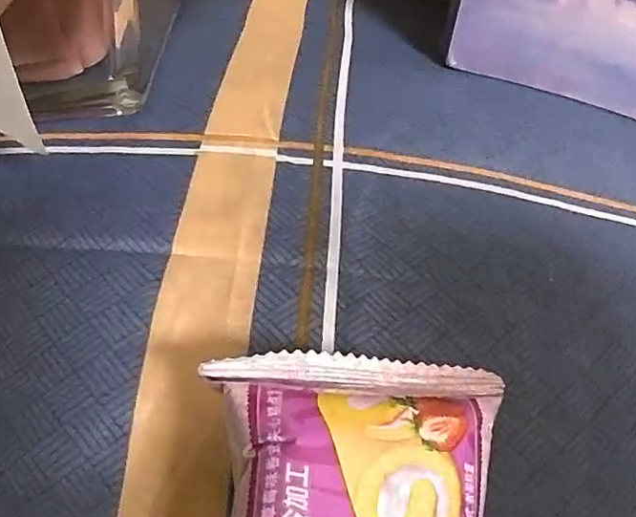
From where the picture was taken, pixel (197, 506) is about 11.9 centimetres away.
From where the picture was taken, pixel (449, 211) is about 18.5 centimetres away.
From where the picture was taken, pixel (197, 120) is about 20.4 centimetres away.
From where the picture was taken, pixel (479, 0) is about 22.2 centimetres away.
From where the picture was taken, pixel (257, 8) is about 26.6 centimetres away.
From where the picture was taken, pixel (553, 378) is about 14.9 centimetres away.
